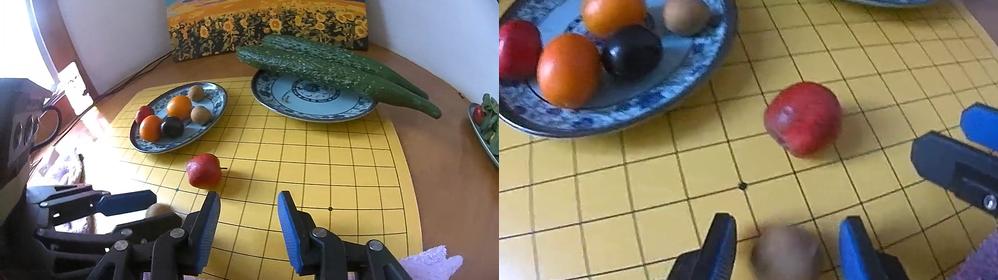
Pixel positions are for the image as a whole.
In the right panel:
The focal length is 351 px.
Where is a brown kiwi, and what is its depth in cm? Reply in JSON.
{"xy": [788, 265], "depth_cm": 11.6}
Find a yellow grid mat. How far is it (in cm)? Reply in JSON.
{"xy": [571, 201], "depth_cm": 12.6}
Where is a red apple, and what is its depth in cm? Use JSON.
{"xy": [803, 118], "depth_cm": 13.6}
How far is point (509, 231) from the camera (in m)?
0.11
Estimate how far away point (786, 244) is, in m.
0.12
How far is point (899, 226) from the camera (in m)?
0.15
